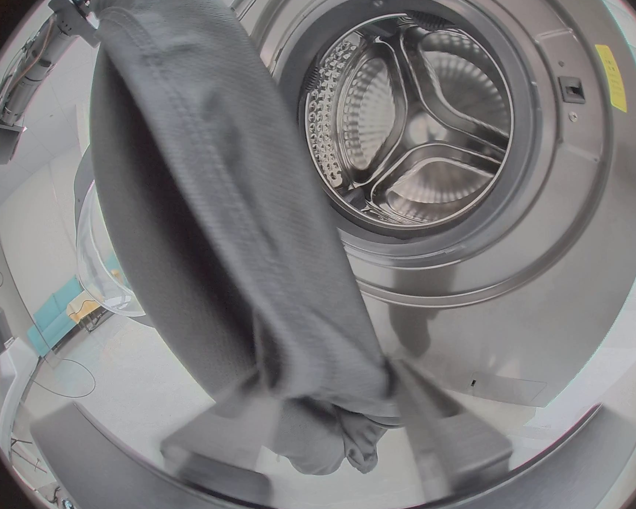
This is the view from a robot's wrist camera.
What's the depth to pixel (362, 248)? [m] 0.26m
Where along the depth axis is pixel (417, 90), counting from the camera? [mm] 295mm
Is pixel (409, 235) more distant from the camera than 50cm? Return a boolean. false
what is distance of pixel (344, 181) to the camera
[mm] 540mm
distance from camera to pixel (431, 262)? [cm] 20cm
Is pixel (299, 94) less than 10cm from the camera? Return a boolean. false
